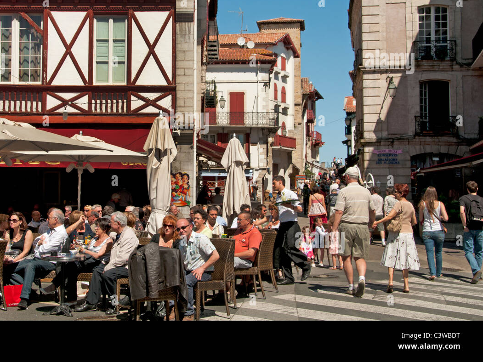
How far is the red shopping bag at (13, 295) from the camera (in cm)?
931.2
